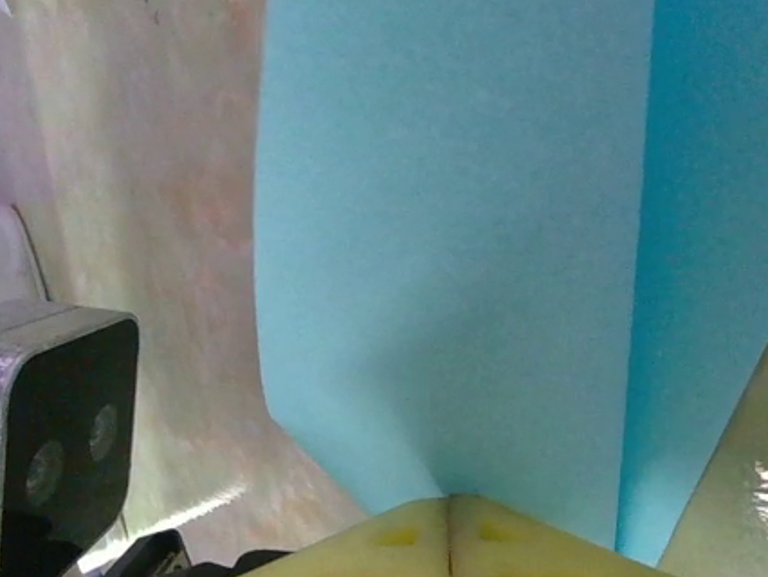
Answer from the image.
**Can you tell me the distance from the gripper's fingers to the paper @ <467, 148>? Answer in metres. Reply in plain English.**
Straight-line range from the fingertips to the paper @ <467, 148>: 0.053 m.

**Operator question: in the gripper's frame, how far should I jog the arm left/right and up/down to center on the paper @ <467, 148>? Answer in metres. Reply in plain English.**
To line the gripper up with the paper @ <467, 148> in its own frame, it should move 0.003 m right and 0.044 m up.

